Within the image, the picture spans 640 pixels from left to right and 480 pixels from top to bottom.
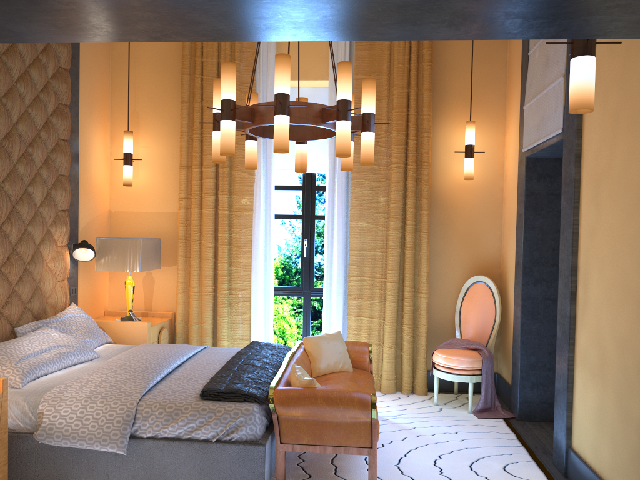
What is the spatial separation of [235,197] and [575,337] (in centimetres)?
324

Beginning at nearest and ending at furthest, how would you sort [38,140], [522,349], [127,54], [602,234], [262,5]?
[262,5] < [602,234] < [38,140] < [522,349] < [127,54]

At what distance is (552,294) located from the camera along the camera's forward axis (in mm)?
4504

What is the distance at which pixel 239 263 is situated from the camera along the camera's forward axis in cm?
538

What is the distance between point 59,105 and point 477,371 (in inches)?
162

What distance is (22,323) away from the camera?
4.08 metres

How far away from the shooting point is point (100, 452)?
3.11 metres

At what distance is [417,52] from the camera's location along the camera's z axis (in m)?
5.14

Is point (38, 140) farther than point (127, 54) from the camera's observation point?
No

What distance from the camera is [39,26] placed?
1677mm

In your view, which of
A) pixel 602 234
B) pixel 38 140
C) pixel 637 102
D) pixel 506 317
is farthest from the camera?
pixel 506 317

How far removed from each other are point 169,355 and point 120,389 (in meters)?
0.72

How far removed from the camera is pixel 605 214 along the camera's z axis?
121 inches

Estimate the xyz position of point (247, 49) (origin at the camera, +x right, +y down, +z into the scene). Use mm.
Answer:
(-689, -1928, 5290)

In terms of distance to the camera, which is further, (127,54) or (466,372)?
(127,54)

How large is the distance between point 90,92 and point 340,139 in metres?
3.16

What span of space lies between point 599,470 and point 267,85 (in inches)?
164

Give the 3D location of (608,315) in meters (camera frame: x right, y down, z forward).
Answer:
(1.56, 0.34, 3.00)

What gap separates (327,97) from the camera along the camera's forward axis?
5627 mm

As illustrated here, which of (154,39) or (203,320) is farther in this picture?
(203,320)

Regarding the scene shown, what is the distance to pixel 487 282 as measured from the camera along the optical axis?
512cm

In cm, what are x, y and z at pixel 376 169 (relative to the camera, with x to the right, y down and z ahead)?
(54, -78, 525)

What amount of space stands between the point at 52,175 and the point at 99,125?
1.15 meters
